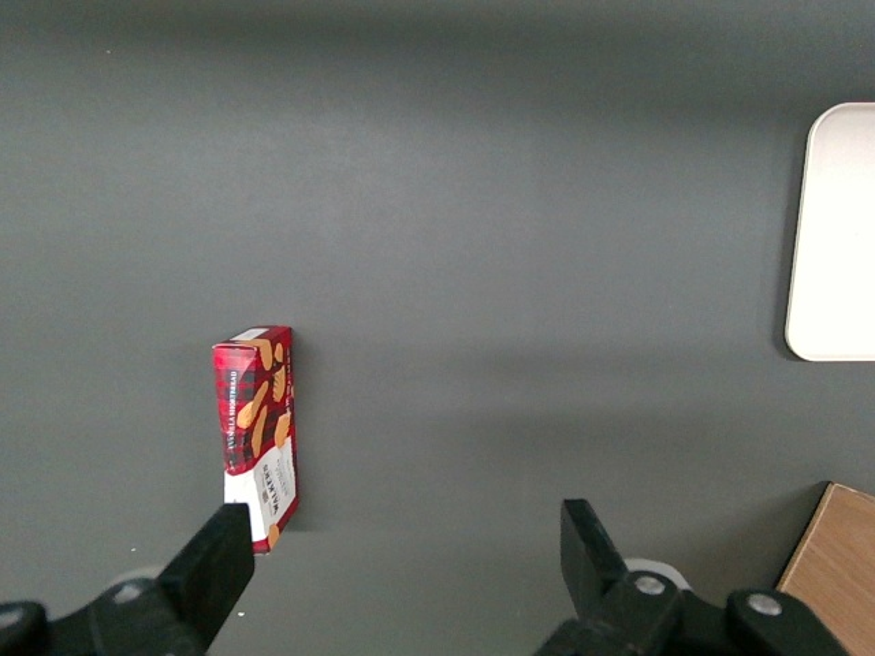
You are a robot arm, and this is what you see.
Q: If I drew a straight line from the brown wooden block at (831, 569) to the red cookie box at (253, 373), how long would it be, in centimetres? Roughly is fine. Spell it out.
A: sixty-one centimetres
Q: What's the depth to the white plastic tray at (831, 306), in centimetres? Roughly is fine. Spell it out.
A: fifty-six centimetres
